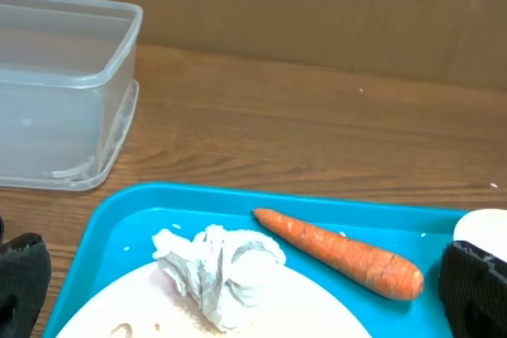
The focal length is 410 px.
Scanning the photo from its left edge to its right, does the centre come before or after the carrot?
Before.

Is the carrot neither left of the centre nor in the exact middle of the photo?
Yes.

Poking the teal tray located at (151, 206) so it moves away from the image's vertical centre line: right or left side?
Right.

